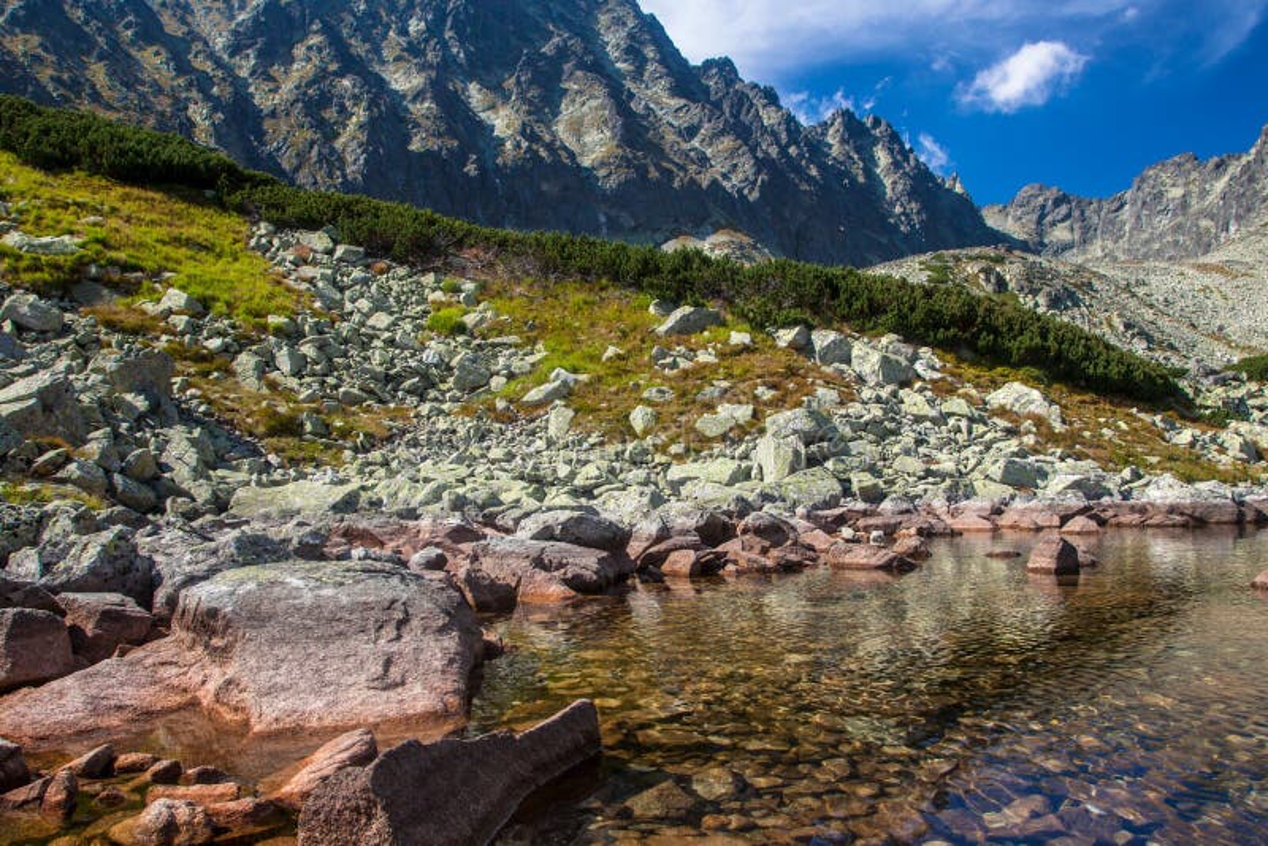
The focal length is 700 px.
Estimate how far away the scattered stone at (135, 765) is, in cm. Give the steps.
Endpoints: (112, 765), (158, 761)
Real span ≈ 36.6 cm
Span in pixels = sqrt((158 - 112)^2 + (765 - 761)^2) = 46 px
Depth = focal length * real span / span in pixels = 700 * 36.6 / 46 = 557.0 cm
